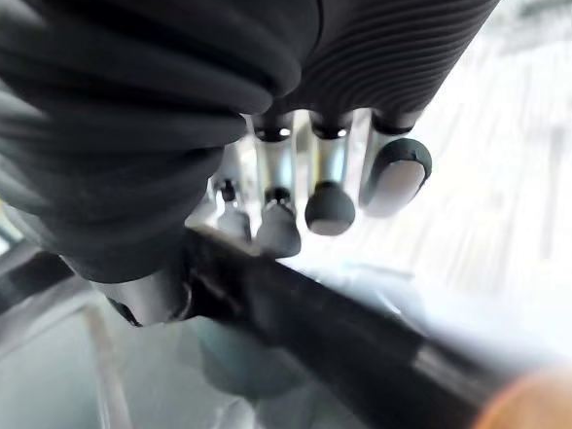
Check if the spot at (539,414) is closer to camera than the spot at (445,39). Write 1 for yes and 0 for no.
1
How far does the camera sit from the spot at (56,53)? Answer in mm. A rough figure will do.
Around 40 millimetres
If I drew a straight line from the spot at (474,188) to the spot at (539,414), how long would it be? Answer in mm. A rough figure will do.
Around 787 millimetres
